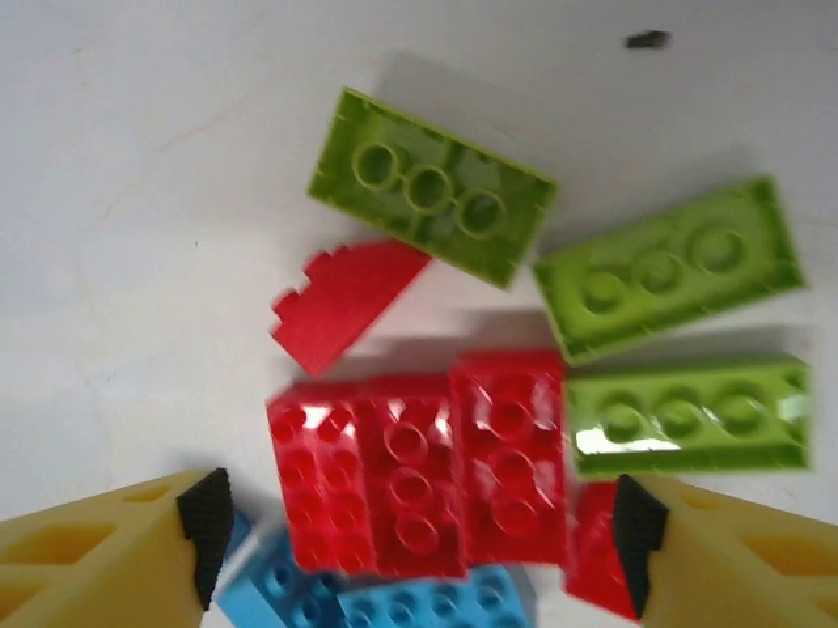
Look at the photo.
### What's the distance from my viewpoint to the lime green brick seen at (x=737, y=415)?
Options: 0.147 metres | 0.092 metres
0.147 metres

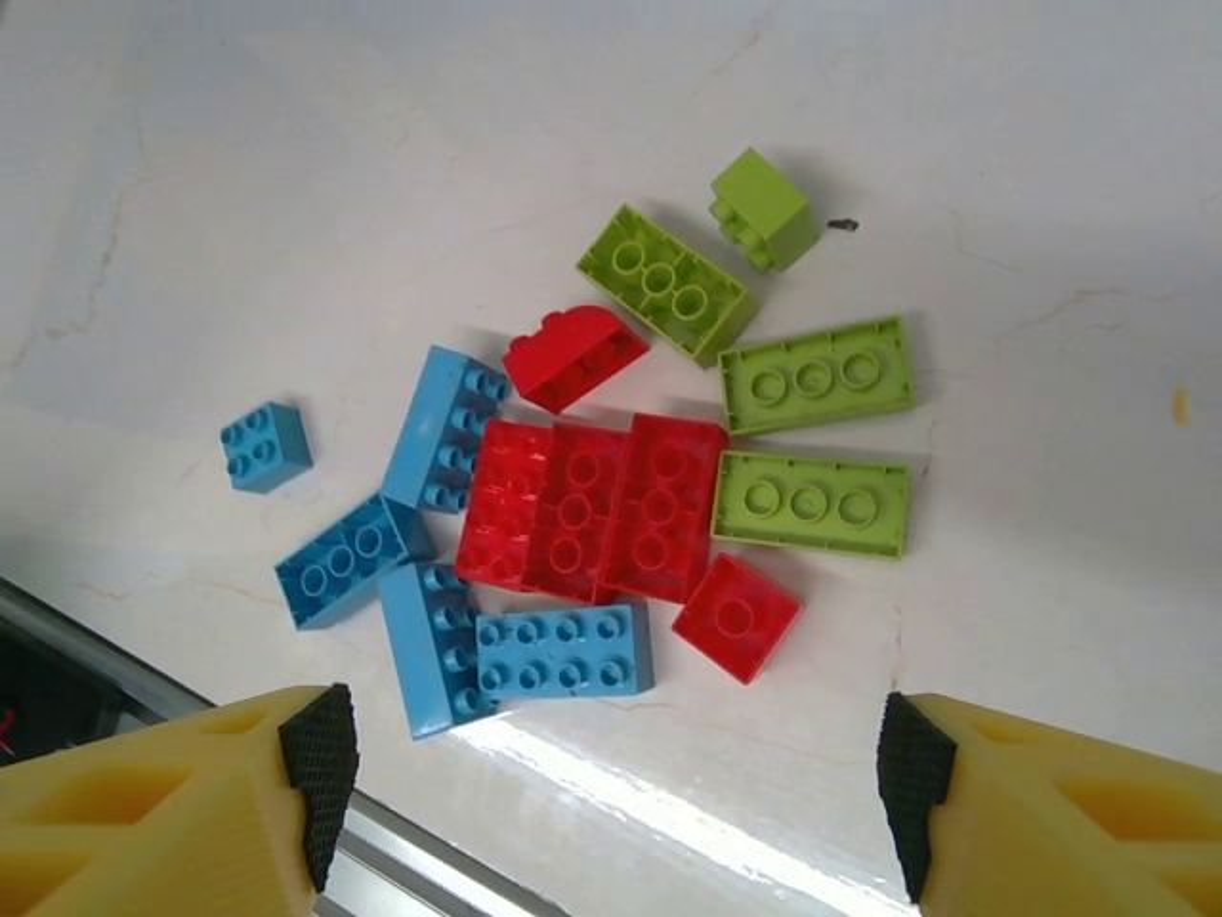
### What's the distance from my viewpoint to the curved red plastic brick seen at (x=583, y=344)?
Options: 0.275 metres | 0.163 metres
0.275 metres

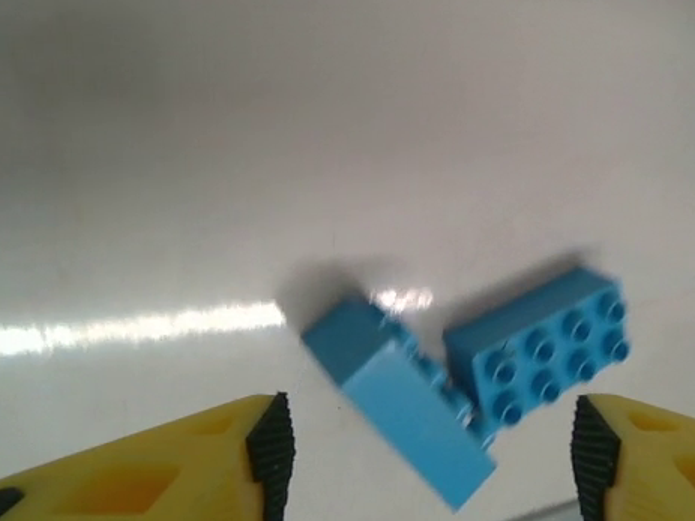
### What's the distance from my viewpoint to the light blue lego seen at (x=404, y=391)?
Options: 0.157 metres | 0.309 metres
0.157 metres

